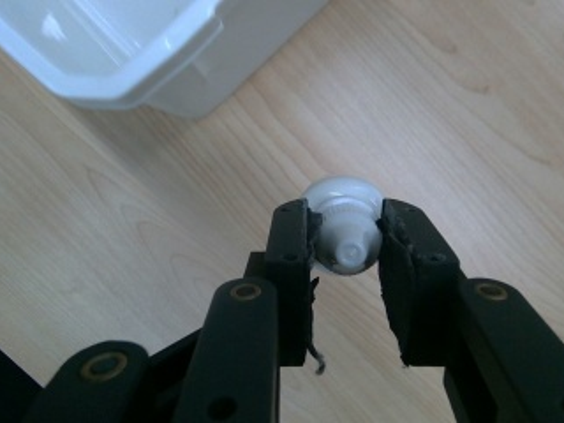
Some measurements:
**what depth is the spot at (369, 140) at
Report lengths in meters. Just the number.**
0.241

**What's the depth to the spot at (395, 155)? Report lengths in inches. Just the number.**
9.5

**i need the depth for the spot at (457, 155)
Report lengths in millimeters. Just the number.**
240

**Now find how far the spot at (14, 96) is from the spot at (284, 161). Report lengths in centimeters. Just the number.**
17.0

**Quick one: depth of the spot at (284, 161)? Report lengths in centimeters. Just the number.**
24.5

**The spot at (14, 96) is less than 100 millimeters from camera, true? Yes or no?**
No.

